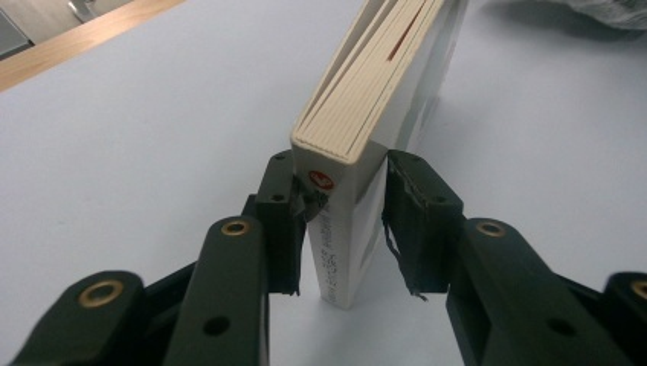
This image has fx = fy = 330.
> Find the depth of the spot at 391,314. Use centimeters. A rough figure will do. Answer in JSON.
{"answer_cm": 17}
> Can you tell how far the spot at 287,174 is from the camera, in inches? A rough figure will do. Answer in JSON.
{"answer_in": 4}
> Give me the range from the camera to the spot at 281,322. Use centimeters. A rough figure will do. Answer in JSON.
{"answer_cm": 17}
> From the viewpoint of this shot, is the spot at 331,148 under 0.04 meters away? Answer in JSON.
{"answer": false}
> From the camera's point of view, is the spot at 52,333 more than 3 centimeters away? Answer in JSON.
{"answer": true}
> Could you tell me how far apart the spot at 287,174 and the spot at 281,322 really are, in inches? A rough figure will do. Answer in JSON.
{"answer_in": 4}
